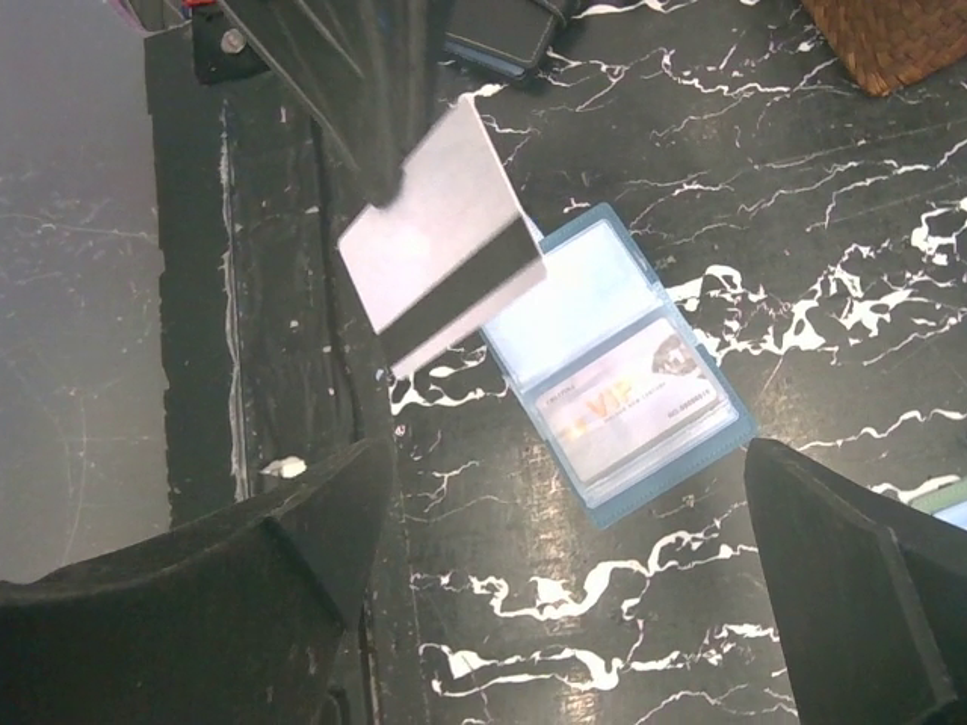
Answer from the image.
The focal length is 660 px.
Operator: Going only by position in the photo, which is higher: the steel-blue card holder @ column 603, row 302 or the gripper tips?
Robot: The steel-blue card holder @ column 603, row 302.
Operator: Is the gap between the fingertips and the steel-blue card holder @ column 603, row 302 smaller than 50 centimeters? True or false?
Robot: True.
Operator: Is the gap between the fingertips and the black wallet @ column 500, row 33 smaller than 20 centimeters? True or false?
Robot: False.
